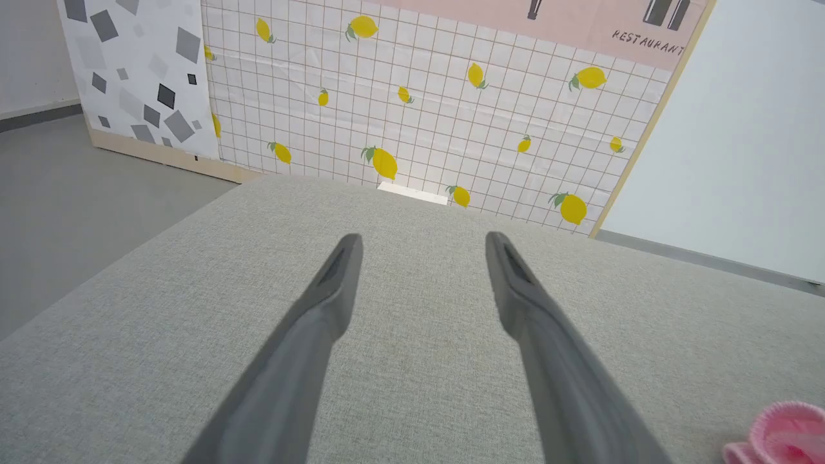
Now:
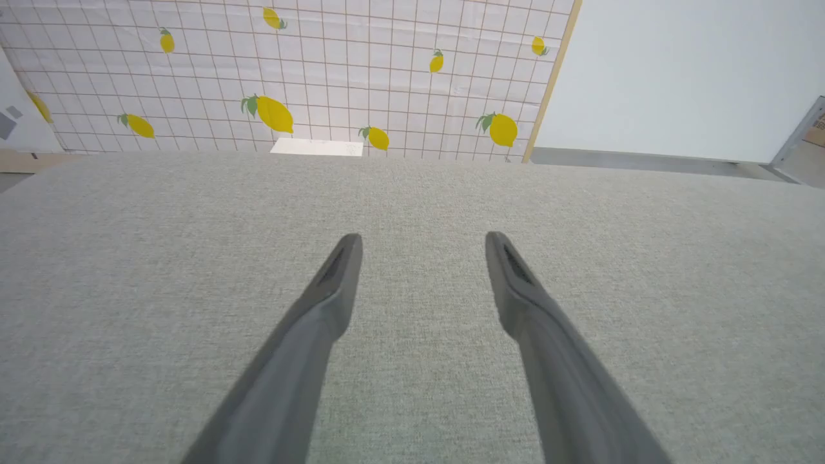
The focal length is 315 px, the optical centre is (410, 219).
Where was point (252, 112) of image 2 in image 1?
[368, 158]
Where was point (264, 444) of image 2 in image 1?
on the gripper
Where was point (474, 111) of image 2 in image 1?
[549, 189]
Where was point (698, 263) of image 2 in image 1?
[718, 333]
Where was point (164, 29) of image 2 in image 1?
[324, 89]
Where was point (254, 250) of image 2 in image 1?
[417, 254]
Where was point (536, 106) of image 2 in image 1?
[607, 193]
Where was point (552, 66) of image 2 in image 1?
[627, 162]
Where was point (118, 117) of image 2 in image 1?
[269, 143]
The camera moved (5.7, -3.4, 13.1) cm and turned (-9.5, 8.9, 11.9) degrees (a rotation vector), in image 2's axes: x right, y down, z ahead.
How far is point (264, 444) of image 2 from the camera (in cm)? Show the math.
In image 1: it moves with the camera, so can't triangulate
Estimated depth ~ 5.1 cm
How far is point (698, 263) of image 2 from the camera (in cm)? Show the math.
In image 1: (718, 333)
Lens distortion: too large to triangulate
Estimated depth ~ 22.9 cm
